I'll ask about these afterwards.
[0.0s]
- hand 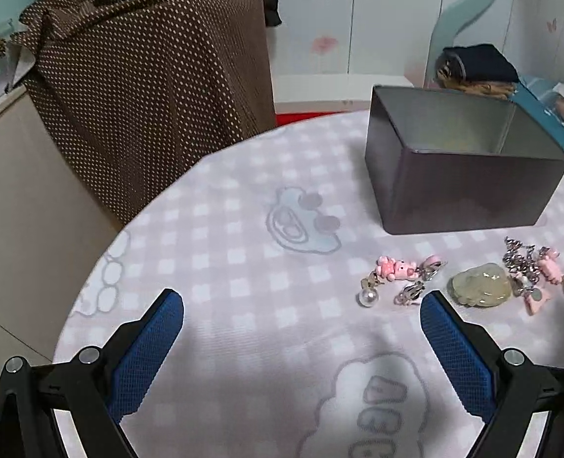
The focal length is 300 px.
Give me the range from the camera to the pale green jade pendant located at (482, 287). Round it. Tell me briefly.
I'd estimate 15cm.
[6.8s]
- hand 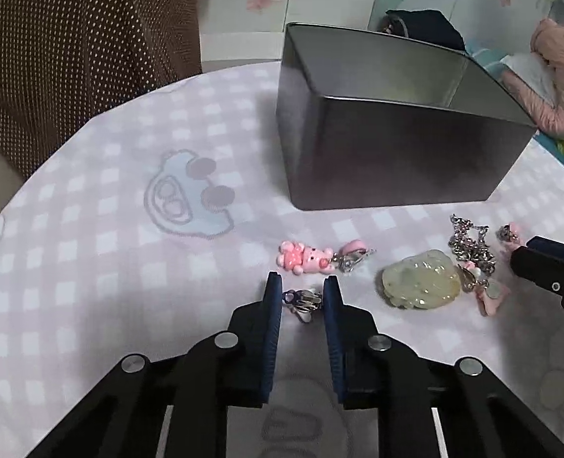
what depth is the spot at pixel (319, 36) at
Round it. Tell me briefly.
The camera is 16cm from the spot at pixel (319, 36).
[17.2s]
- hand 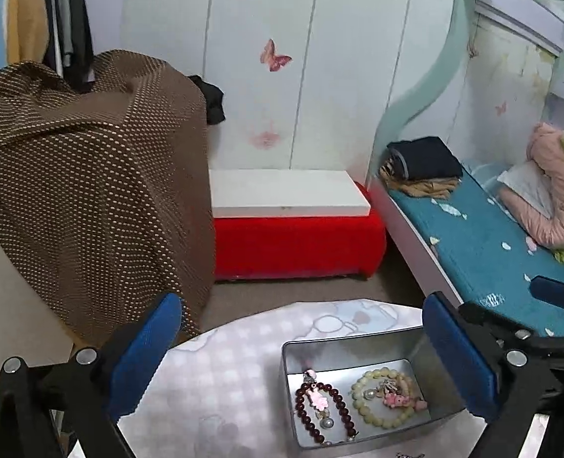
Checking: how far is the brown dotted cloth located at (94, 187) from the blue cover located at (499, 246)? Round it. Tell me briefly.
122cm or so.
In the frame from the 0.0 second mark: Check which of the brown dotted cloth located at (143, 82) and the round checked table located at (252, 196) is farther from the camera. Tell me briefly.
The brown dotted cloth is deeper.
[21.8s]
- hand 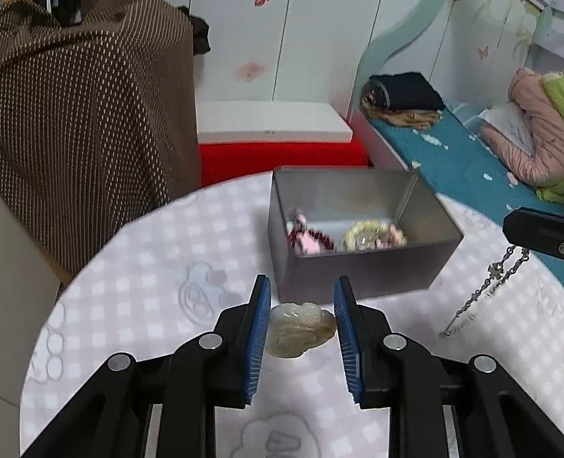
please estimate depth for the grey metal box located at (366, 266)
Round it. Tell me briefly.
Around 21cm.
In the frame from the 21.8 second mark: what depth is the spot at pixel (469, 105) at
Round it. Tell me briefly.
Its depth is about 130cm.
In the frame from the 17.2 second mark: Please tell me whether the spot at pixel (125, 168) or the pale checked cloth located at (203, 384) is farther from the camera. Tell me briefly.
Probably the spot at pixel (125, 168).
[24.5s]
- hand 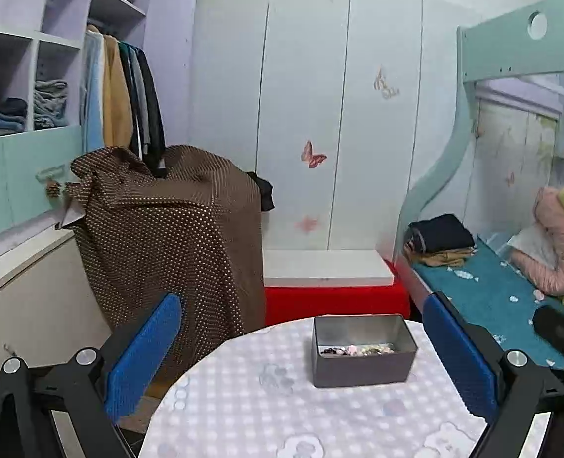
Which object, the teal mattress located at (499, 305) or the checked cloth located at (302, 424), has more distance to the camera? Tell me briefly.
My answer is the teal mattress.
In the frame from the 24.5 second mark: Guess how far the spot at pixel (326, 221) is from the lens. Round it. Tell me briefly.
I'd say 154cm.
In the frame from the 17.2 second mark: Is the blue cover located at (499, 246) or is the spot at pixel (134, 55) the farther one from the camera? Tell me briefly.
The blue cover located at (499, 246), I'd say.
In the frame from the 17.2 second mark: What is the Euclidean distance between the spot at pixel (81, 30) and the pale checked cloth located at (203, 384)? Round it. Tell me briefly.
110cm
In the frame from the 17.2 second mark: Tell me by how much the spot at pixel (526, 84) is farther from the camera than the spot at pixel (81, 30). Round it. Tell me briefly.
Roughly 43cm farther from the camera.
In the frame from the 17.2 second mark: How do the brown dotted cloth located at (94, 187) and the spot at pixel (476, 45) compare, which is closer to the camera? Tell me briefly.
Pretty sure it's the brown dotted cloth located at (94, 187).
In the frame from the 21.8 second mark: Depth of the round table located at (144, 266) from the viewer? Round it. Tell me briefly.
24cm, roughly.
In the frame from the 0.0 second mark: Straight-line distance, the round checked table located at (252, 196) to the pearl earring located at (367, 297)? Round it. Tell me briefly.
It comes to 12cm.
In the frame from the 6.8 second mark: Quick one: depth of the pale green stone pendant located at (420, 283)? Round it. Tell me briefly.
Its depth is about 13cm.
